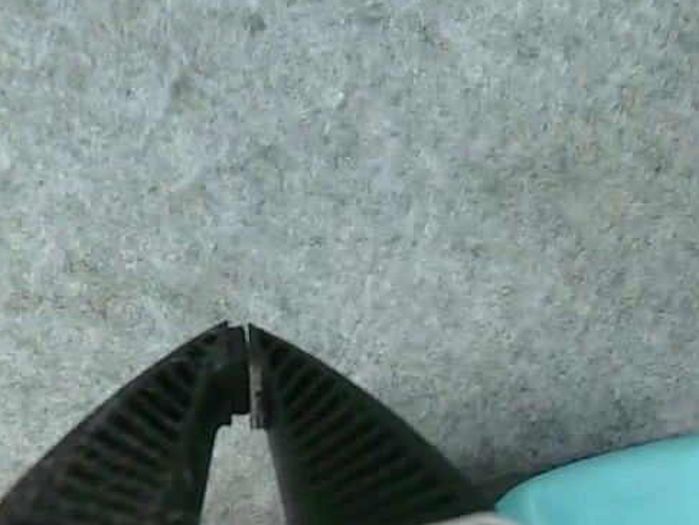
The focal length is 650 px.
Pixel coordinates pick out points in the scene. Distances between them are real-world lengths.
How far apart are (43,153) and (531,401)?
8.47 inches

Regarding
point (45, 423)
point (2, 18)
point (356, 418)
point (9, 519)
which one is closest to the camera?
point (9, 519)

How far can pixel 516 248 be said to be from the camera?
260 mm

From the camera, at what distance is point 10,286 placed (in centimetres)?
23.6

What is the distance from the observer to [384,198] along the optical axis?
246 millimetres

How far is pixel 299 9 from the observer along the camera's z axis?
0.725 ft

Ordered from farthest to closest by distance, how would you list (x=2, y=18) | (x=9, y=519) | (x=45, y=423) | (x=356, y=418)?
(x=45, y=423)
(x=2, y=18)
(x=356, y=418)
(x=9, y=519)

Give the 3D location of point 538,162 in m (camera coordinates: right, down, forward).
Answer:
(0.070, -0.037, 0.250)

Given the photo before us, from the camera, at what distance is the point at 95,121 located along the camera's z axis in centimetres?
22.2

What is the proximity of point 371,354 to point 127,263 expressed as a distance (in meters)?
0.102

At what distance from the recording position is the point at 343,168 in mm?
240

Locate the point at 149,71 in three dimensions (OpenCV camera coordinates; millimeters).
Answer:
(-69, -66, 220)

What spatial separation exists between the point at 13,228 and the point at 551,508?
220 mm

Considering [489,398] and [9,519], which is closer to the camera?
[9,519]

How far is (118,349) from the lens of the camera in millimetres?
249

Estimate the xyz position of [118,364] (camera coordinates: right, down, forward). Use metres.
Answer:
(-0.090, 0.040, 0.251)

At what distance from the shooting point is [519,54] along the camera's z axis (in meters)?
0.237

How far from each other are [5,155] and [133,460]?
17.1 cm

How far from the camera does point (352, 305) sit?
25.7cm

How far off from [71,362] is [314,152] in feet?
0.407

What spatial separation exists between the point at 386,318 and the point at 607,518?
0.107 meters
